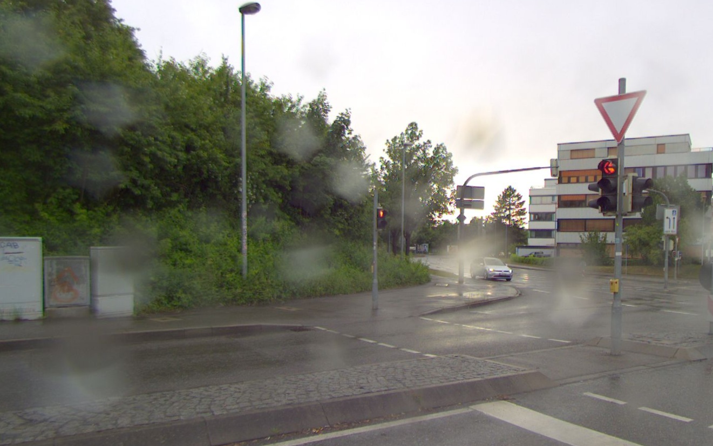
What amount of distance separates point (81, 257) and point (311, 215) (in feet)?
43.7

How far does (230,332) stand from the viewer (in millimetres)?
10463

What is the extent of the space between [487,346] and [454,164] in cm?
4189

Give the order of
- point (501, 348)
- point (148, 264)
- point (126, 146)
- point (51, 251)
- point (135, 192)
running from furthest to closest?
1. point (135, 192)
2. point (126, 146)
3. point (148, 264)
4. point (51, 251)
5. point (501, 348)

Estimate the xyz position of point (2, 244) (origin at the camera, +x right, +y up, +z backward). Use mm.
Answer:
(-6674, -430, -10990)

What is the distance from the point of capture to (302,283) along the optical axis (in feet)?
57.1

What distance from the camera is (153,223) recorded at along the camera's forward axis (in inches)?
598

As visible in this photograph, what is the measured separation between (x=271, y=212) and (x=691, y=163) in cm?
6023

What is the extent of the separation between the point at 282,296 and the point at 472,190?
635 inches

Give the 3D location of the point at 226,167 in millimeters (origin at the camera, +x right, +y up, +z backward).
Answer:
(-4317, 1782, -18814)

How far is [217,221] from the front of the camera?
60.0 feet

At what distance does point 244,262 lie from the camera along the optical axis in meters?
16.3

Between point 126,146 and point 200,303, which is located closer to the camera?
point 200,303

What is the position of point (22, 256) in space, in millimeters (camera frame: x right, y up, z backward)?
(-6422, -645, -11142)

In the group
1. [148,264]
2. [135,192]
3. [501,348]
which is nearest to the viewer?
[501,348]

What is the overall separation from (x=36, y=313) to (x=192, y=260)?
4401mm

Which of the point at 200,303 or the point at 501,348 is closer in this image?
the point at 501,348

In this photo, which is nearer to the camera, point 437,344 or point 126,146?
point 437,344

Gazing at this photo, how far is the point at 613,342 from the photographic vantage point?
8.04 metres

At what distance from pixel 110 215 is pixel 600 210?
12.5m

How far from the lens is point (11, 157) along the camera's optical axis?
14.1 meters

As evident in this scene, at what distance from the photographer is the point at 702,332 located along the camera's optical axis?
9.36m

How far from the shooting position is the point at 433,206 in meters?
48.9
